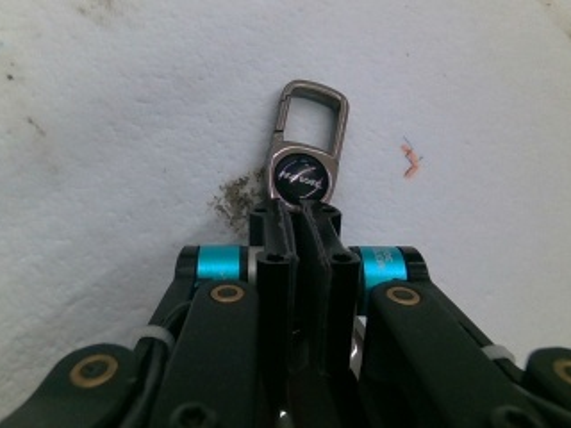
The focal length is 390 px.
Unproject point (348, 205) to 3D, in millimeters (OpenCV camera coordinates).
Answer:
(20, -3, 124)

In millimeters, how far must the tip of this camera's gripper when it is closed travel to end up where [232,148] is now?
32

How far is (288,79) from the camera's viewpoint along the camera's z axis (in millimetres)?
124

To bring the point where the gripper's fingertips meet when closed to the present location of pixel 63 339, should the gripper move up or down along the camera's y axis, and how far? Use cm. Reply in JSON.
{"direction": "down", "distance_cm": 2.6}

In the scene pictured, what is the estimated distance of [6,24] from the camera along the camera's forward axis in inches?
4.03

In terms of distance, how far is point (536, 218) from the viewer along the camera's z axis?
0.471 feet

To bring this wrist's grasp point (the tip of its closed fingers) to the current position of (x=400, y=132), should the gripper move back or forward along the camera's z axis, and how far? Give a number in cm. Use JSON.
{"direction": "forward", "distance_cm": 1.9}

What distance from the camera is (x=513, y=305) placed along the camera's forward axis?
0.447ft

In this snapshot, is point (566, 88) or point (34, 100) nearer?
point (34, 100)

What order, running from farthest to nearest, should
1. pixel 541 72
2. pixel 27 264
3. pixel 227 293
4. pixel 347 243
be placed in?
pixel 541 72
pixel 347 243
pixel 27 264
pixel 227 293

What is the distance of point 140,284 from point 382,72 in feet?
0.341

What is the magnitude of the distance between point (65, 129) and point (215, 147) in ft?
0.138

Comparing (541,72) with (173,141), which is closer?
(173,141)

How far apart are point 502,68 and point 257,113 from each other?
95 mm

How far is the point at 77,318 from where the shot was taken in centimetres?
9.8

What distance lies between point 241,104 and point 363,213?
5.1cm

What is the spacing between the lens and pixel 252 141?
4.65 inches

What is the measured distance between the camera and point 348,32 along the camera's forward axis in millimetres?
133

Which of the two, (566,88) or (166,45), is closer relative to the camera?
(166,45)

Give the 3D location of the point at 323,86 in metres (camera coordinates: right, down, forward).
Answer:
(0.012, -0.040, 0.124)

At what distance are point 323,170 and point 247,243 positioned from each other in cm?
2.9

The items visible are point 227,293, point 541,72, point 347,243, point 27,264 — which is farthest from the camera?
point 541,72

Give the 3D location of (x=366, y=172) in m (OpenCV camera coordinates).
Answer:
(0.026, -0.014, 0.128)

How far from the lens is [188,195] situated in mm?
110

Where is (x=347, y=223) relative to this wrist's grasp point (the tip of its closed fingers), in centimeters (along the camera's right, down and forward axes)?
(1.9, -0.4, 0.9)

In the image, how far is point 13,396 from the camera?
0.092 meters

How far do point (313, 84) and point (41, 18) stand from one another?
0.269 ft
